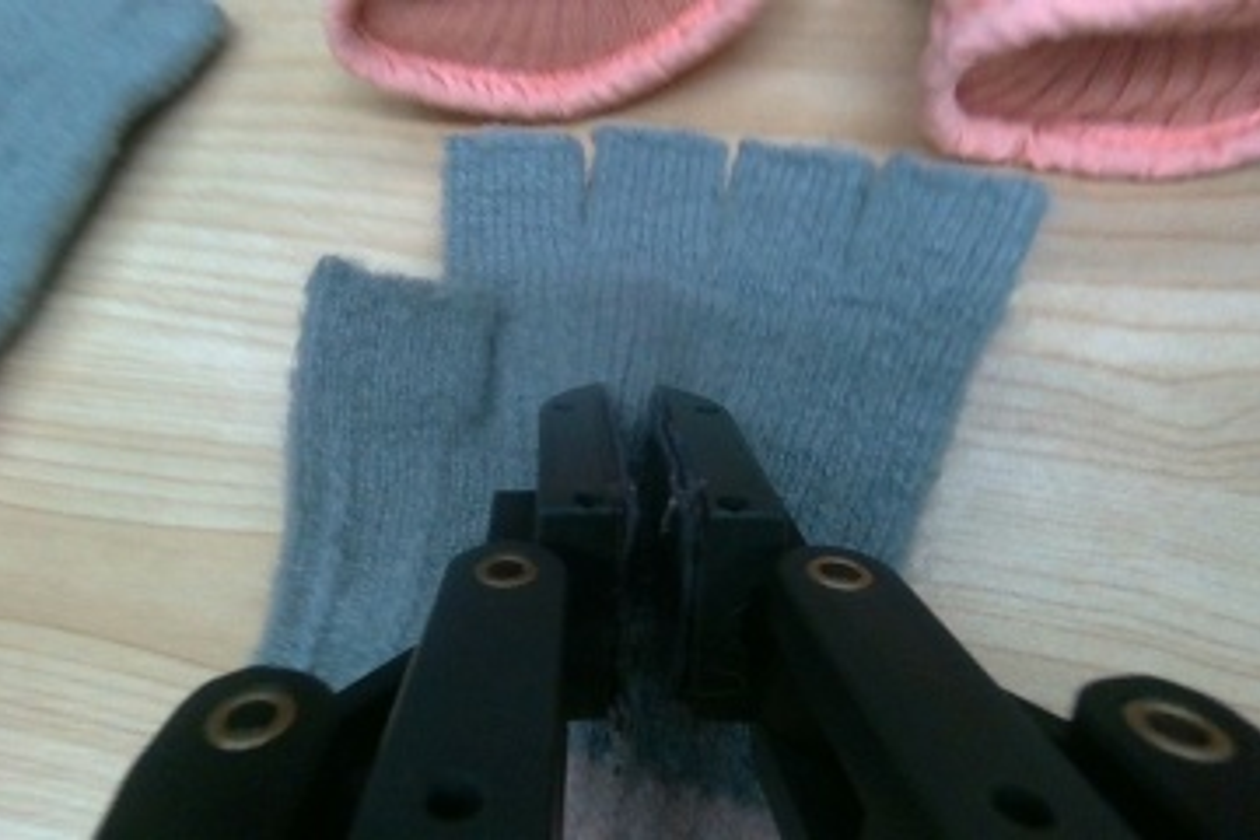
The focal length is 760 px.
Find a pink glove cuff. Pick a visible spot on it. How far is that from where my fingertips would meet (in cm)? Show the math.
Where the fingertips would meet: at (611, 463), depth ≈ 11.2 cm
Pink glove cuff: at (484, 57), depth ≈ 15.1 cm
Forward = object depth - fingertip depth = 15.1 - 11.2 = 3.9 cm
Right of the fingertips ≈ -2.2 cm
Down from the fingertips ≈ -7.9 cm
Total distance = √(forward² + right² + down²) = √(3.9² + (-2.2)² + (-7.9)²) = 9.1 cm
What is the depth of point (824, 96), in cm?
16.1
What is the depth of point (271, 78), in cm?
18.0
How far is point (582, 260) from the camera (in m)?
0.106
